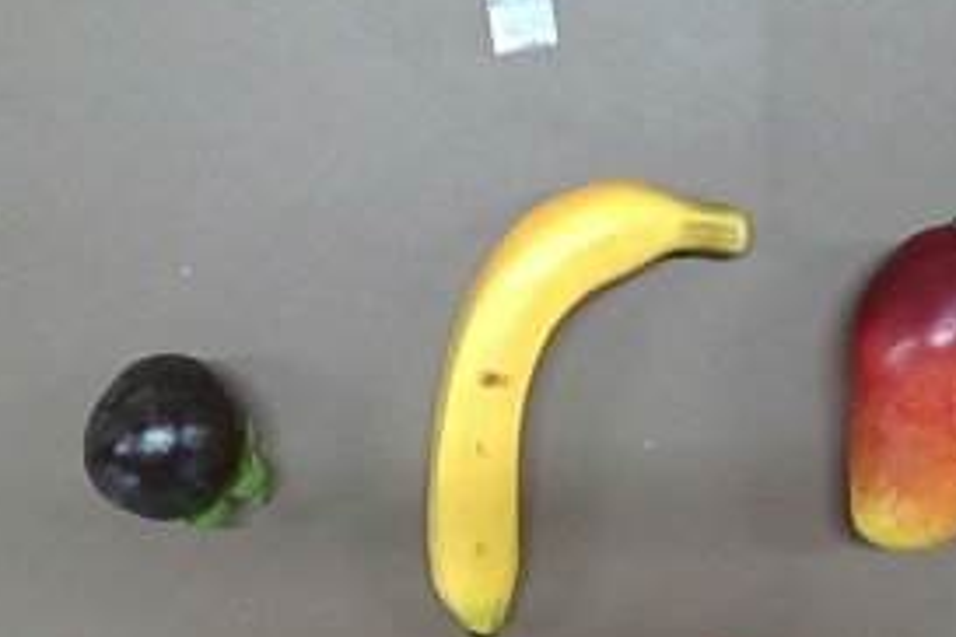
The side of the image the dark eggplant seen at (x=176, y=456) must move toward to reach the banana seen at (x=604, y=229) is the right.
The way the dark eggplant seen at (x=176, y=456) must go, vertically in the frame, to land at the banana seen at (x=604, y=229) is up.
